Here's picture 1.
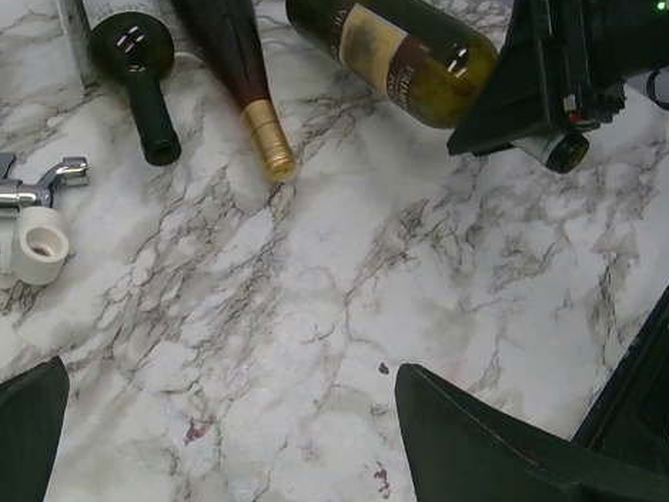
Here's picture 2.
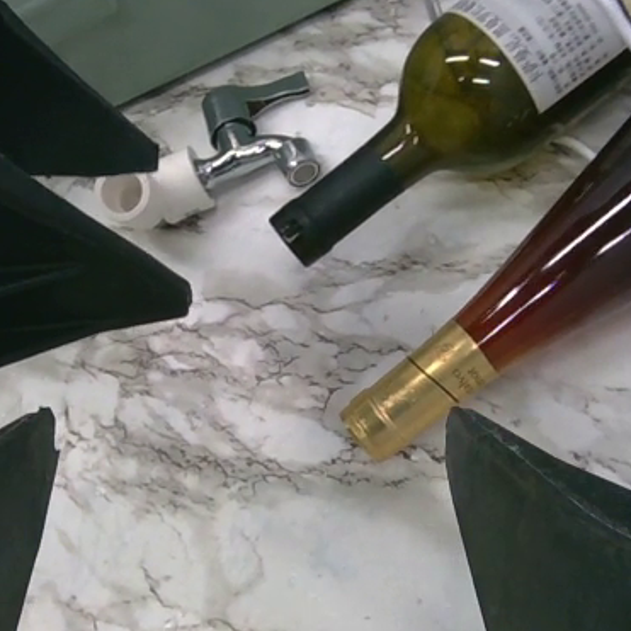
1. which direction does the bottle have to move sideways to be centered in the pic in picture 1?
Right.
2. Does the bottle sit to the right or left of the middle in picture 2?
Right.
